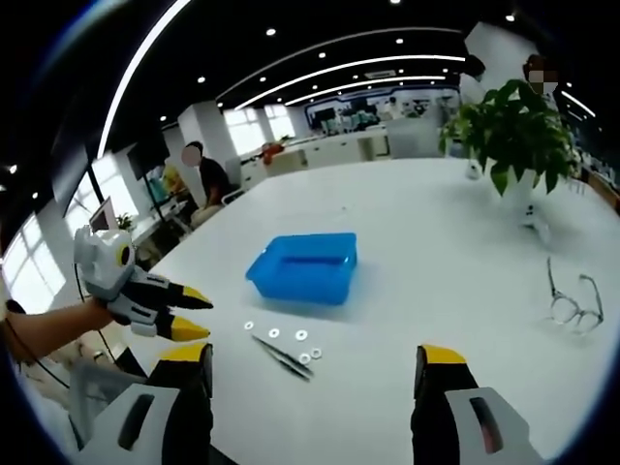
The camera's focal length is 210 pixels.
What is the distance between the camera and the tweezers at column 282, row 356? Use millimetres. The tweezers at column 282, row 356 sits about 241 mm away.
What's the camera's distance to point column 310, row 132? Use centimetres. 536.1 cm, roughly.
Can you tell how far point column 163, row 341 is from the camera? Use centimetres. Its depth is about 30.3 cm.
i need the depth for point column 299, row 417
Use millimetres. Close to 167 mm.
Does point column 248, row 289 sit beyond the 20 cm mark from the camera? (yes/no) yes
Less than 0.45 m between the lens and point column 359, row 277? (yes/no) yes
